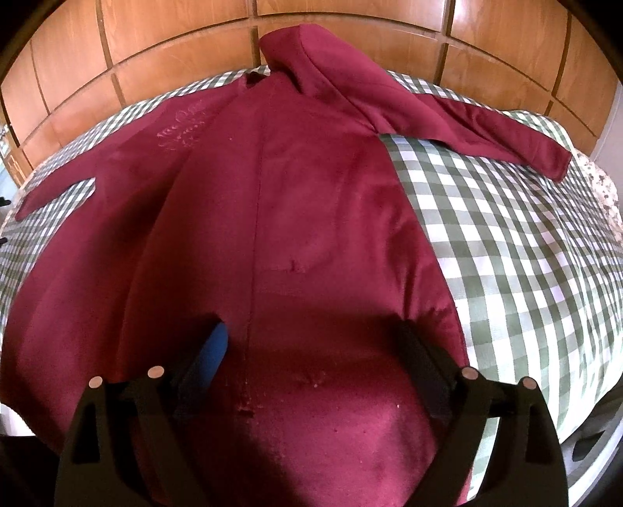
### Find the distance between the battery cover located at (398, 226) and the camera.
I don't see any battery cover in this image.

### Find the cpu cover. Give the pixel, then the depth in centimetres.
I don't see any cpu cover in this image.

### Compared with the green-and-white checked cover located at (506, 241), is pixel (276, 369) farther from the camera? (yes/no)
no

